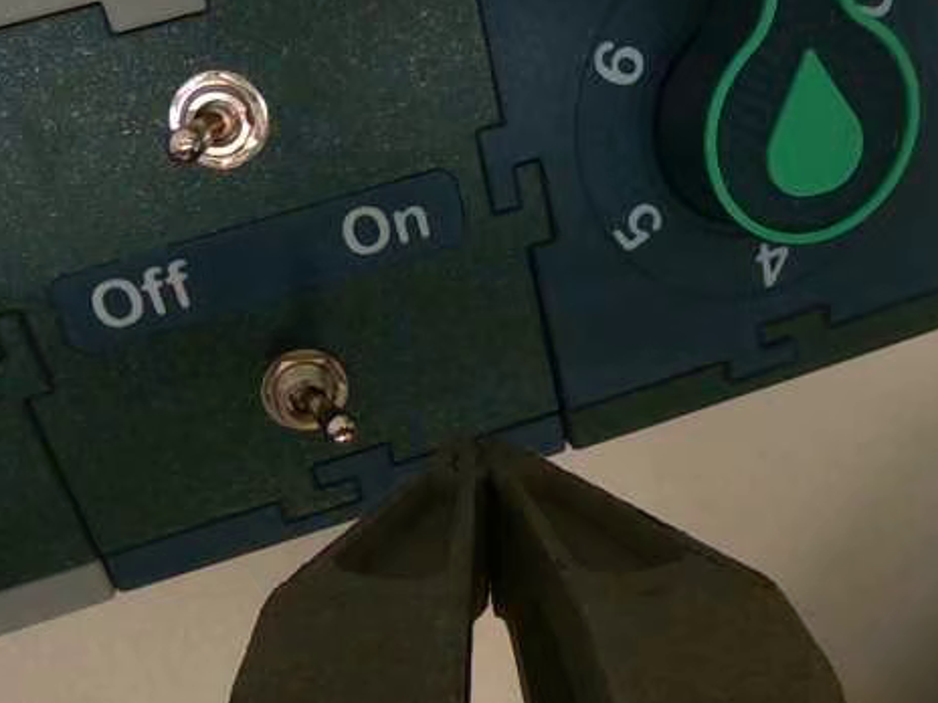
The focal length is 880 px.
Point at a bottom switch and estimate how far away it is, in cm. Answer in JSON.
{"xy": [308, 396], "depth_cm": 17.0}
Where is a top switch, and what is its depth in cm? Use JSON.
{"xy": [219, 122], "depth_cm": 15.2}
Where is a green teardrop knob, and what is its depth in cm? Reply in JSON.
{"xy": [805, 102], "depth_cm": 15.1}
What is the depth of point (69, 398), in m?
0.162
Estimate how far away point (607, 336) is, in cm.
18.0
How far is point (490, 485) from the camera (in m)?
0.123
